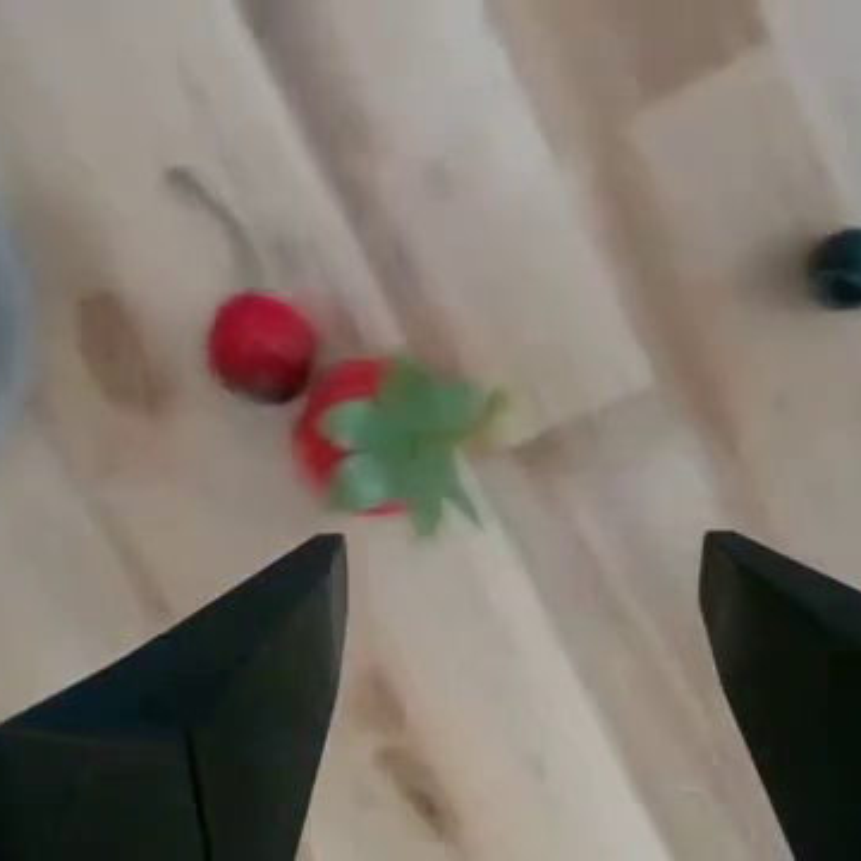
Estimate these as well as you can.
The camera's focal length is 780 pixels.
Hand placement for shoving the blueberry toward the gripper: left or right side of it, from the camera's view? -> right
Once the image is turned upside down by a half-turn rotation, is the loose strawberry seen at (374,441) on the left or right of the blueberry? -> right
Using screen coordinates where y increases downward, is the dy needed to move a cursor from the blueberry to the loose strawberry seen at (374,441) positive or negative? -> positive
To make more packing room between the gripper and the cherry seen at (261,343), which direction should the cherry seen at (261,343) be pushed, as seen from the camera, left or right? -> left
